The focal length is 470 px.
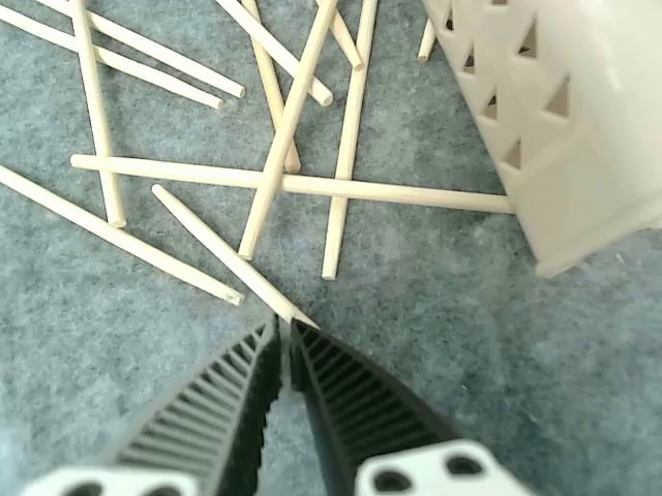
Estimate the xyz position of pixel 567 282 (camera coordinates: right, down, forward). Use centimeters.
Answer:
(7.5, 1.1, 14.9)

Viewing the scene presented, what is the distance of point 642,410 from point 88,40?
0.236 m

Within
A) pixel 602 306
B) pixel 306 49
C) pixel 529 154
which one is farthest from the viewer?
pixel 306 49

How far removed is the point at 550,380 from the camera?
14.3 centimetres

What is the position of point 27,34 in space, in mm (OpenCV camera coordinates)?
(-131, -93, 201)

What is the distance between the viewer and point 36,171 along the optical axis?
0.181 metres

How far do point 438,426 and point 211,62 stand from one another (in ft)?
0.531

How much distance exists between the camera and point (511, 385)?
0.471 ft

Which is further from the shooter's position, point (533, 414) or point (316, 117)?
point (316, 117)

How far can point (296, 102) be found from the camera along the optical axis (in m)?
0.160

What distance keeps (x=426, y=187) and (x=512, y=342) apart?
58 mm

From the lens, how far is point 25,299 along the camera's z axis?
16.8 centimetres

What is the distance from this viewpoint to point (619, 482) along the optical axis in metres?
0.133

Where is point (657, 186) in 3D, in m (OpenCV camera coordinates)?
(0.060, -0.011, 0.086)

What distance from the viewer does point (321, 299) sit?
0.157m

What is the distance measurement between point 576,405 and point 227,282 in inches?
4.61

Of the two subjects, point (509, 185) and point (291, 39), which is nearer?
point (509, 185)

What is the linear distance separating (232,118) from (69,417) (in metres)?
0.119

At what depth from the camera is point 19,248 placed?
173 millimetres

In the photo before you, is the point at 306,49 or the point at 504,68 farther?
the point at 306,49

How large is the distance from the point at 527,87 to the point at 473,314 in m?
0.070

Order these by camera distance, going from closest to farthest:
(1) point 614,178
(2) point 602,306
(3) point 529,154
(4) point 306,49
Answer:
(1) point 614,178 → (3) point 529,154 → (2) point 602,306 → (4) point 306,49

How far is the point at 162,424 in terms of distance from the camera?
0.087 metres
